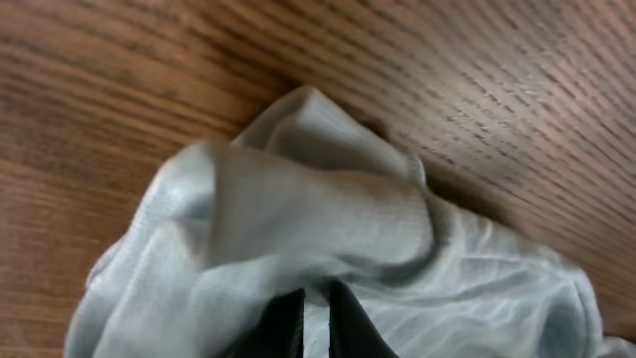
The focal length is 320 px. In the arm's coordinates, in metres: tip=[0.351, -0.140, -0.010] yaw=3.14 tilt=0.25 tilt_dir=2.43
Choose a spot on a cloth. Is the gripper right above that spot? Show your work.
Cloth: pixel (288, 208)
Where the gripper would land: (315, 294)
Gap right in the image ≈ -0.007 m
Gap up in the image ≈ 0.039 m
Image right, in the arm's axes = (cos(yaw), sin(yaw)) = (cos(3.14), sin(3.14)) = (-1.000, 0.002)
Image up, in the arm's axes = (-sin(yaw), cos(yaw)) = (-0.002, -1.000)
Move = gap right · image right + gap up · image up = -0.007 · (-1.000, 0.002) + 0.039 · (-0.002, -1.000) = (0.007, -0.039) m
Target = tip + move = (0.351, -0.140) + (0.007, -0.039) = (0.358, -0.179) m
Distance to move = √(0.007² + (-0.039)²) = 0.040 m
Lined up (within 0.02 m)? 0.040 ≥ 0.02, so no
